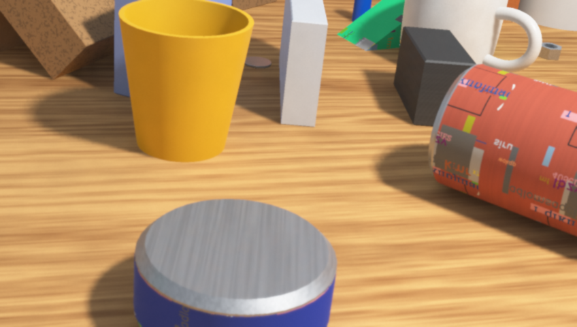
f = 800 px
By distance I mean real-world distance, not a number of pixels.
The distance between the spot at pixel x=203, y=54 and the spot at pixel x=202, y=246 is 5.6 inches.
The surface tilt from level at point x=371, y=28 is 33 degrees.
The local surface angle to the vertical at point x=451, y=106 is 34 degrees.
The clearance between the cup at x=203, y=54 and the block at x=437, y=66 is 5.1 inches.
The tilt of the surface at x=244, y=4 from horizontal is 90 degrees.
